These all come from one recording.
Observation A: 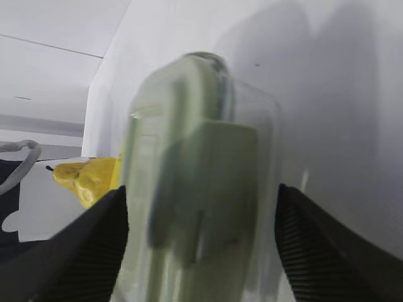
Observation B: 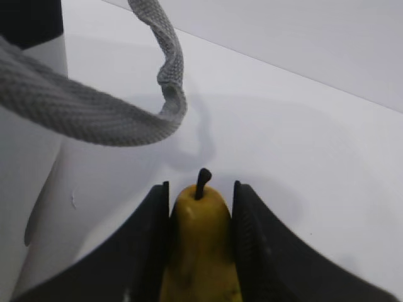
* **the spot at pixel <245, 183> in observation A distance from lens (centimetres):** 12
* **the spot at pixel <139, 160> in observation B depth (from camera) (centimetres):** 25
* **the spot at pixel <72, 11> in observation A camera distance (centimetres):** 57
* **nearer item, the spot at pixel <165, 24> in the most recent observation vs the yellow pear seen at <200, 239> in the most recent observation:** yellow pear seen at <200, 239> in the most recent observation
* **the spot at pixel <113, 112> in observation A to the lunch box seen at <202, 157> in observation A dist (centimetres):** 47
